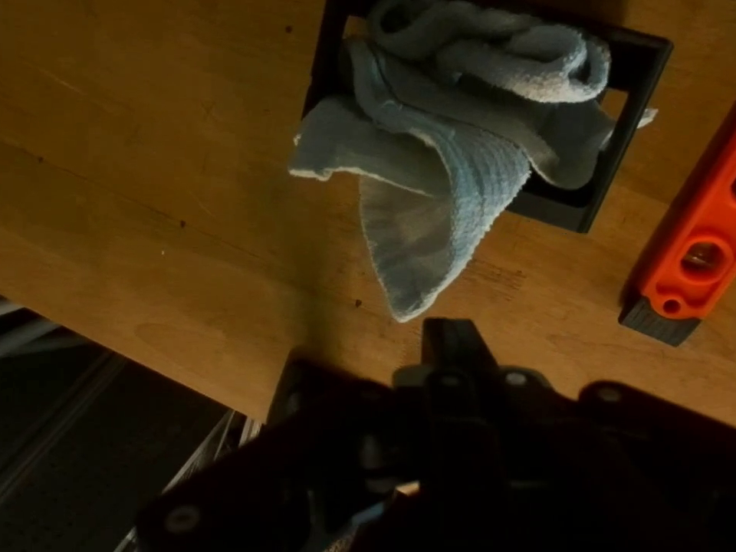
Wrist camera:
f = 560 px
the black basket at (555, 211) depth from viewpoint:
0.24 m.
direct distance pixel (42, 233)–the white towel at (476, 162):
0.43 m.
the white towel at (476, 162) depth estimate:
0.21 m.
